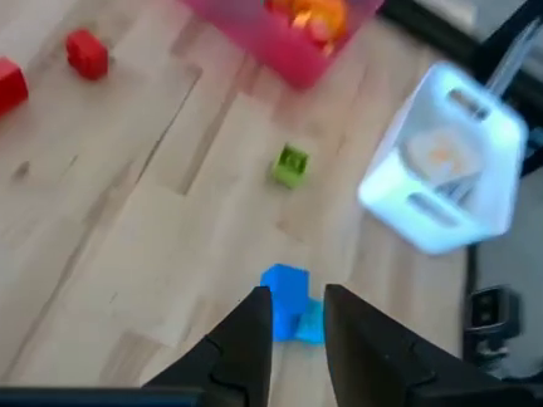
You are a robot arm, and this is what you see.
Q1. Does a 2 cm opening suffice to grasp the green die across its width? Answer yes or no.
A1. no

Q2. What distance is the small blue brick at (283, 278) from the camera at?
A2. 34.2 cm

